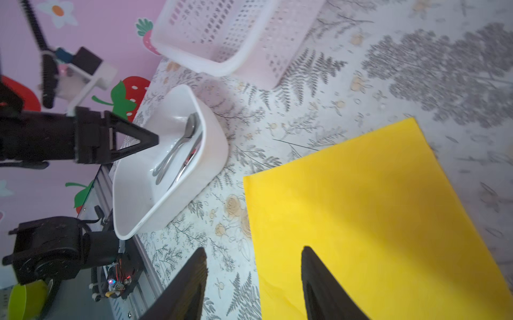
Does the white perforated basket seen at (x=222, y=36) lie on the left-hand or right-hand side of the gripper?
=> Left.
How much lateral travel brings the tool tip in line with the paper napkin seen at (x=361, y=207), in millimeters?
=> 106 millimeters right.
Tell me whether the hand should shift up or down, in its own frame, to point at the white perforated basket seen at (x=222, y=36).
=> Up.
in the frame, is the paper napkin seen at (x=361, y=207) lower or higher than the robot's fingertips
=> Higher.
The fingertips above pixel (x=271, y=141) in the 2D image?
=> No.
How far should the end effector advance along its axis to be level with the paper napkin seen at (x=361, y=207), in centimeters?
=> 7.2 centimeters.
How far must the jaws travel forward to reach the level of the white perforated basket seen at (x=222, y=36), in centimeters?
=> 37.4 centimeters.
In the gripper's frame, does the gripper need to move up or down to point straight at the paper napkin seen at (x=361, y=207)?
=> Down.
